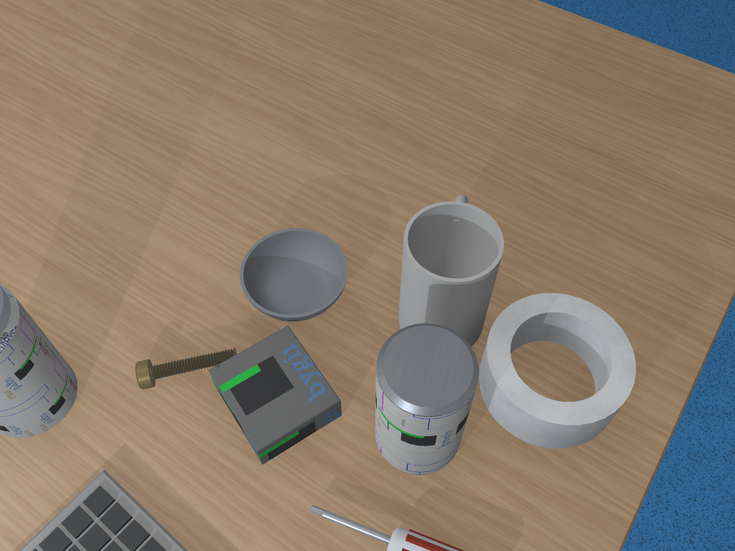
- Seen from the camera, which is farther off, the can at (423, 397) or the box at (275, 394)?
- I think the box.
- Is it the spot at pixel (133, 463) or the spot at pixel (568, 120) that's closer to the camera?
- The spot at pixel (133, 463) is closer.
- How far is the can at (423, 397) from the spot at pixel (87, 3)?
- Straight line: 68.6 centimetres.
- Based on this photo, what's the distance between the bolt at (176, 367) and the box at (275, 394)?
- Roughly 9.0 centimetres in a straight line.
- Measured from the camera, is the spot at pixel (71, 287) farther than the spot at pixel (87, 3)? Answer yes or no.
- no
- What distance separates the spot at pixel (618, 390) from the spot at pixel (366, 383)?
- About 19.4 centimetres apart.
- Report the depth value at the bolt at (176, 367).
- That's 57.2 centimetres.
